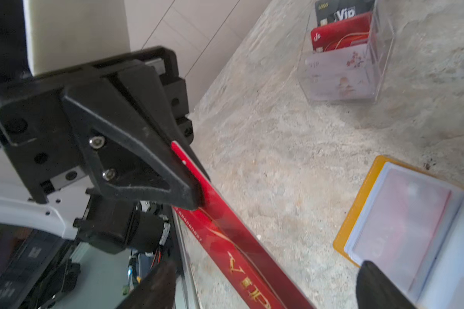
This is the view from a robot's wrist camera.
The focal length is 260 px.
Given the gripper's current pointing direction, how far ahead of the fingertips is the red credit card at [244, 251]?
1.7cm
